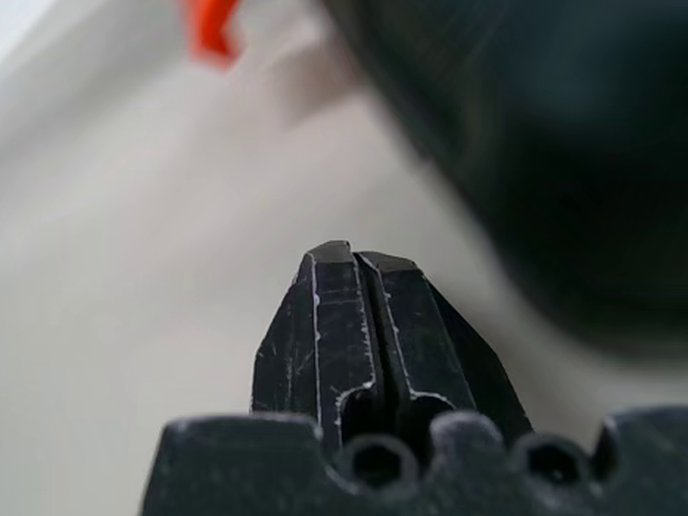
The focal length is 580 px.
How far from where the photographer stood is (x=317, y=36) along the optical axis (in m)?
0.166

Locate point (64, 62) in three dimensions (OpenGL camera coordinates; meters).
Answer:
(-0.098, 0.069, -0.200)

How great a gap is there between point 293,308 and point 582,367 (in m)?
0.055

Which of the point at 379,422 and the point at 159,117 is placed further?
the point at 159,117

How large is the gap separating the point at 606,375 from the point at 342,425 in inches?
2.40

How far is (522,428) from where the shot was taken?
6.5 centimetres

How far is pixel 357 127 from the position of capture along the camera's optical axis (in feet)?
0.473

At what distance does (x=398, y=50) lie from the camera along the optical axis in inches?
4.86

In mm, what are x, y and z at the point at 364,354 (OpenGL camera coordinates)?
(2, -11, -68)

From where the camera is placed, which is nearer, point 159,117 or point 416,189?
point 416,189

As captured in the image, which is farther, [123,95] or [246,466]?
[123,95]

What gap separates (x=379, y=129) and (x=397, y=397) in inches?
3.49

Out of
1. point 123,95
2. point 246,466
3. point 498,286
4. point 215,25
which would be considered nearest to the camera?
point 246,466

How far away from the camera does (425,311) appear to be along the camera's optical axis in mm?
78

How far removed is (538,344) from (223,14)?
10.2cm

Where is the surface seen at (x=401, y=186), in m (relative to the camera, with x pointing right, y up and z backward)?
(0.013, 0.016, -0.130)

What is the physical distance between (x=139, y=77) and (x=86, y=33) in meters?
0.046

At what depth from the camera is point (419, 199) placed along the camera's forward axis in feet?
0.413

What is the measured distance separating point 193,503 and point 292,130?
0.365 feet

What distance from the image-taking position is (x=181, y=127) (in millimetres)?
162

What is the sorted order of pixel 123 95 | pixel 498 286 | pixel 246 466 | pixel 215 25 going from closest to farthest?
pixel 246 466
pixel 498 286
pixel 215 25
pixel 123 95

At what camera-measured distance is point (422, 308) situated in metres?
0.079

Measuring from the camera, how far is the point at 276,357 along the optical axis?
71 millimetres
